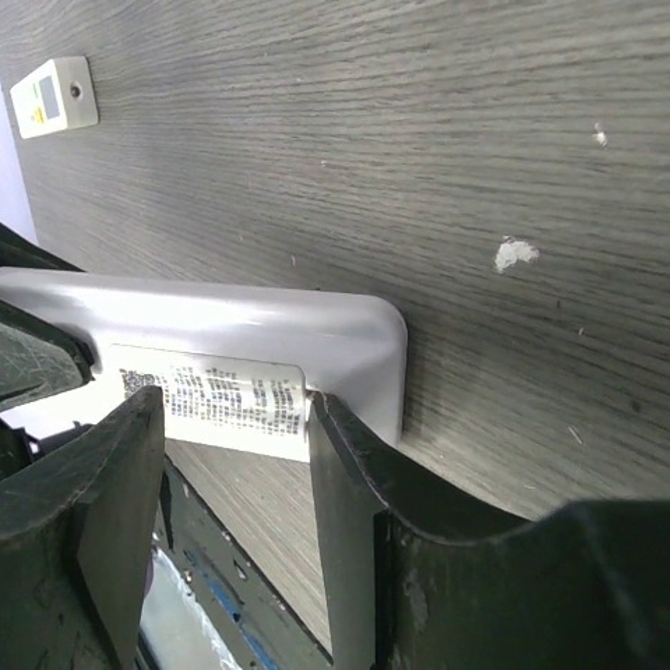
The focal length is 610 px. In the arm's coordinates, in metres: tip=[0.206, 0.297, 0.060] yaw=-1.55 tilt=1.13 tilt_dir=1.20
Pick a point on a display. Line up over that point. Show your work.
Display: at (55, 97)
Where the gripper would land: (251, 400)
Gap right in the image ≈ -0.245 m
Gap up in the image ≈ 0.037 m
Image right, in the arm's axes = (cos(yaw), sin(yaw)) = (cos(-1.55), sin(-1.55)) = (0.021, -1.000)
Image up, in the arm's axes = (-sin(yaw), cos(yaw)) = (1.000, 0.021)
Move = gap right × image right + gap up × image up = -0.245 × (0.021, -1.000) + 0.037 × (1.000, 0.021) = (0.032, 0.246) m
Target = tip + move = (0.206, 0.297) + (0.032, 0.246) = (0.238, 0.543) m
Length of the move = √(0.032² + 0.246²) = 0.248 m
Lined up to begin with (within 0.02 m)? 0.248 ≥ 0.02, so no
